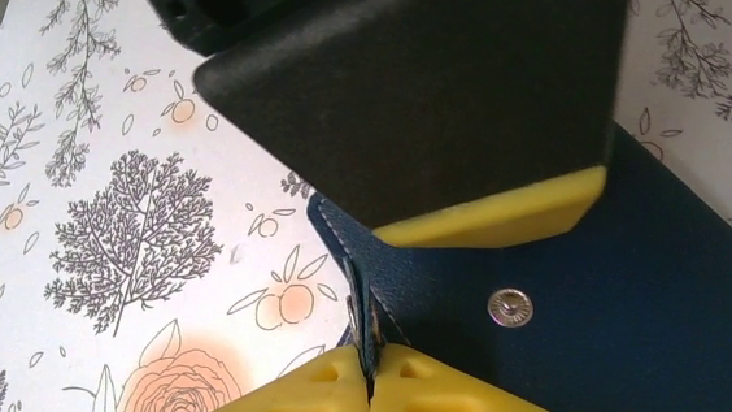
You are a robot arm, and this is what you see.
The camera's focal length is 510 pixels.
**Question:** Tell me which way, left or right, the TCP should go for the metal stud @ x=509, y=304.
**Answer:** Right.

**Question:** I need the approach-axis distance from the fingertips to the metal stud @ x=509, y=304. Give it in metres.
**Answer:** 0.022m.

